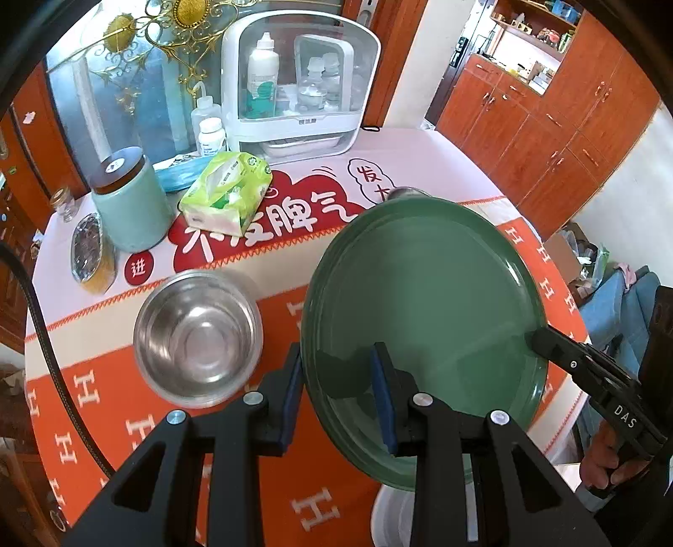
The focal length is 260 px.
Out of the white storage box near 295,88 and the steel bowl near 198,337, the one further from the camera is the white storage box.
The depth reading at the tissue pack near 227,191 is 13 inches.
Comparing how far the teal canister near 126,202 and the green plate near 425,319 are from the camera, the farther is the teal canister.
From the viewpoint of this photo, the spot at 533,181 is 53 inches away.
